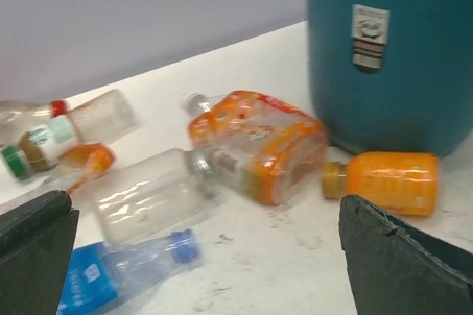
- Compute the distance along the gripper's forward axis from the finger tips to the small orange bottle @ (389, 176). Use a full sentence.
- Measured along the approach axis, the fingertips are short of the small orange bottle @ (389, 176) by 0.187 m.
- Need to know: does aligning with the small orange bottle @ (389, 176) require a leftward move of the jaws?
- no
